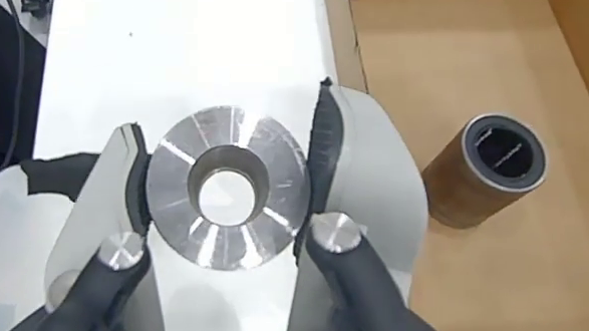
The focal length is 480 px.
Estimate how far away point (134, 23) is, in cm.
40.0
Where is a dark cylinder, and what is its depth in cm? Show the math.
Location: (496, 158)
Endpoints: (456, 136), (505, 207)
Span in pixels = √((505 - 456)² + (207 - 136)²) = 86 px
True span ≈ 4.9 cm
Depth = focal length · true span / span in pixels = 480 · 4.9 / 86 = 27.3 cm
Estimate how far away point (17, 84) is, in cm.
45.9
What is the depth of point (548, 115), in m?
0.357
